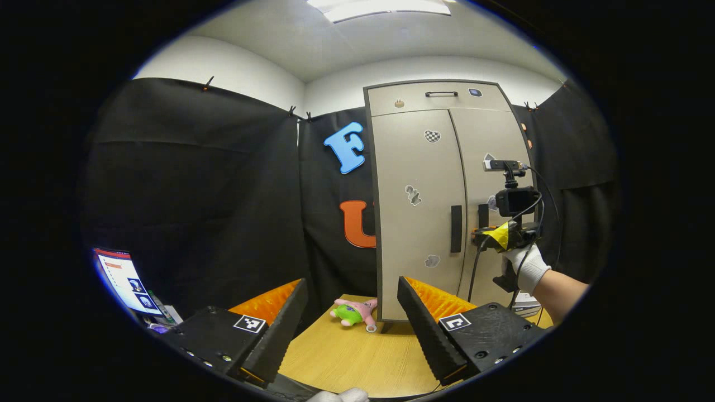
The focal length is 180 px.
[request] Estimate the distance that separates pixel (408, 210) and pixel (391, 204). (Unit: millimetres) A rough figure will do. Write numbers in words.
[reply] fifty-two millimetres
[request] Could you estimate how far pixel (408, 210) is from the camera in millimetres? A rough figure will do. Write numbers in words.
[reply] four hundred ninety millimetres
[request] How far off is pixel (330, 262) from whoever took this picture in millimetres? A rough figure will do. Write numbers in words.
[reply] one thousand seventy millimetres
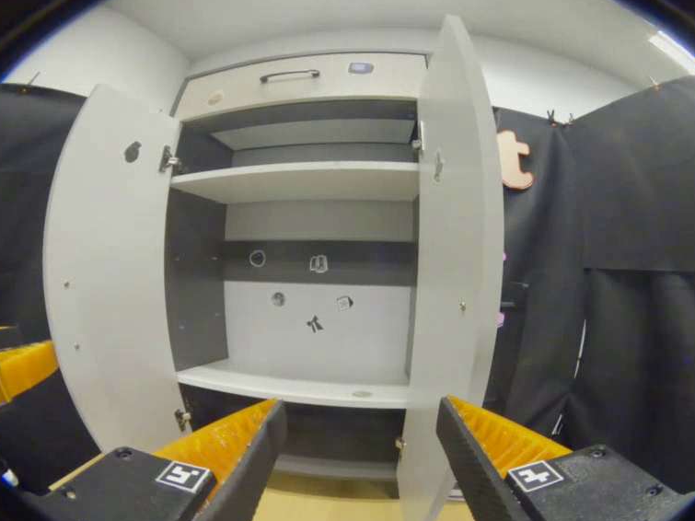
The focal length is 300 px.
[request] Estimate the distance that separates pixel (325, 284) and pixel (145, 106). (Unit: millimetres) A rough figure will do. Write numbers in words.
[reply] six hundred eighty-two millimetres
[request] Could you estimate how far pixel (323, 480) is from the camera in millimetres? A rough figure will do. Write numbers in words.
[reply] six hundred eighteen millimetres
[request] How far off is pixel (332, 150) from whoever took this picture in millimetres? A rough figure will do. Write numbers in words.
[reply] seven hundred seventy-six millimetres
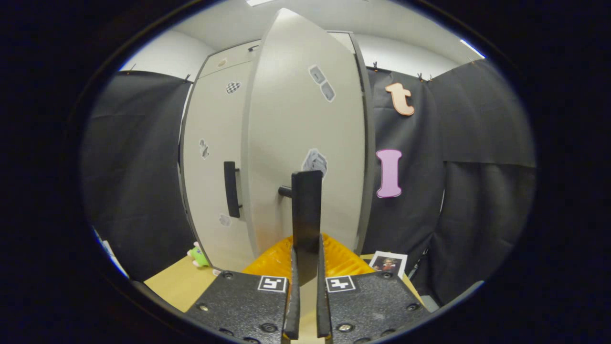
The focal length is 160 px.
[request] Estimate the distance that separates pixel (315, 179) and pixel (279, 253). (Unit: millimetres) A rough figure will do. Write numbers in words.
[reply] seventy-eight millimetres
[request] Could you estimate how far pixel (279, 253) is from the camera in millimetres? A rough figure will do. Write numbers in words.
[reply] one hundred nine millimetres
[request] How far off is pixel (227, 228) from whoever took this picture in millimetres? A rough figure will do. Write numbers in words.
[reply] three hundred eighty-five millimetres
